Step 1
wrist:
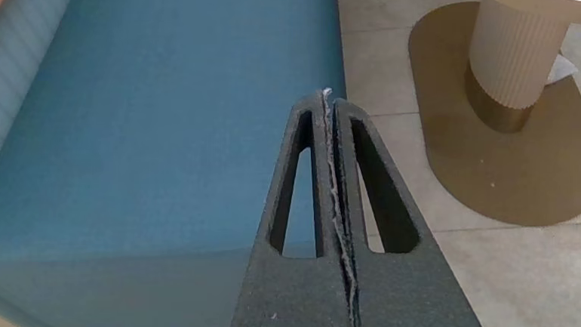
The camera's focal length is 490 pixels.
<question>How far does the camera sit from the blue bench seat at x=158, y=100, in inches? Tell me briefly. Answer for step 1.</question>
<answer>Close to 28.5in.</answer>
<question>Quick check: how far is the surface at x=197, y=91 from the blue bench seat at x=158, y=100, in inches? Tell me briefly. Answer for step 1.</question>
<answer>Just about 2.3in.</answer>
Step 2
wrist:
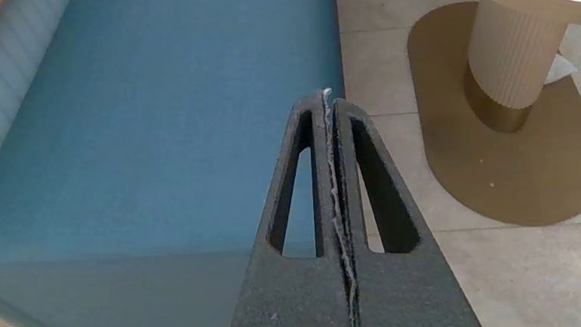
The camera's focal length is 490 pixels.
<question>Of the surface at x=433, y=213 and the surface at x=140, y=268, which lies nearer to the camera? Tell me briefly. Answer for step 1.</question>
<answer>Pretty sure it's the surface at x=140, y=268.</answer>
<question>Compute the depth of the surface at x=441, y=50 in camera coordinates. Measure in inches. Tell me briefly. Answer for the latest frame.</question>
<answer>Maybe 52.8in.</answer>
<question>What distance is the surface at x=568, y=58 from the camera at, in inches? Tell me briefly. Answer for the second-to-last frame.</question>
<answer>That's 50.7in.</answer>
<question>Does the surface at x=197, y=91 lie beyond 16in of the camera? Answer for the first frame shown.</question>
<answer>Yes</answer>
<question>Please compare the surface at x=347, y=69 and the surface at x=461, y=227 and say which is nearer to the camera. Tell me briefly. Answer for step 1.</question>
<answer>The surface at x=461, y=227, I think.</answer>
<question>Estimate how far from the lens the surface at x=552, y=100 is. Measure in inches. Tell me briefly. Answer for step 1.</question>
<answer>The surface at x=552, y=100 sits about 47.4in away.</answer>
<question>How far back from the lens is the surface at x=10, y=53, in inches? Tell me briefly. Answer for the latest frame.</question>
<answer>About 29.8in.</answer>
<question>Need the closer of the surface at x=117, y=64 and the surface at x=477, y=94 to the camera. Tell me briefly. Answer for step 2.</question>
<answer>The closer one is the surface at x=117, y=64.</answer>
